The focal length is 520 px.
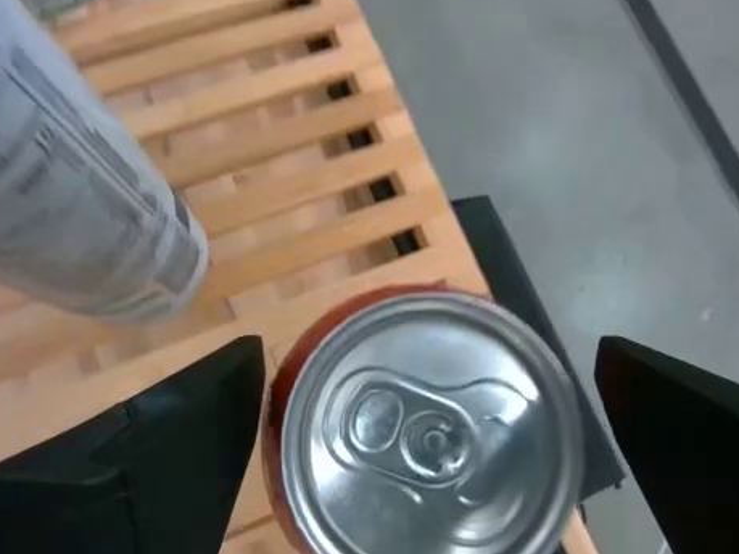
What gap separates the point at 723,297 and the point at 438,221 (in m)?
1.354

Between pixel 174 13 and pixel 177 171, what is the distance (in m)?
0.083

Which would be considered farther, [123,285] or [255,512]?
[255,512]

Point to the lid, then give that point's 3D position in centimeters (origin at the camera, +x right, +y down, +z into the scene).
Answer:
[429,424], at (0.8, 1.9, 6.9)

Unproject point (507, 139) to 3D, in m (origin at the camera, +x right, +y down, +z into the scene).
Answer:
(0.364, -0.361, 1.352)

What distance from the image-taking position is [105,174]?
12.7 centimetres

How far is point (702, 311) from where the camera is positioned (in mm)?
1259

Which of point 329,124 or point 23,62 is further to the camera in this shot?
point 329,124

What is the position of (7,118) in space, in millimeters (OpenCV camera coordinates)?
(-62, -27, 92)

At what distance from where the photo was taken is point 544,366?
70 millimetres

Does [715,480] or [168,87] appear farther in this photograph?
[168,87]

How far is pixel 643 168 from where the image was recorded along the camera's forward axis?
4.422ft

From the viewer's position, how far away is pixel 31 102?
0.097 m

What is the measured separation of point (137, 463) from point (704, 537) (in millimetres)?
80

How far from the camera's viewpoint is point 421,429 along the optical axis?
69 mm

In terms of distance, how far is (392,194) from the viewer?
240mm

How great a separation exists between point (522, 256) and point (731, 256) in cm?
56.1

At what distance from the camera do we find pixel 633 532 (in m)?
1.128
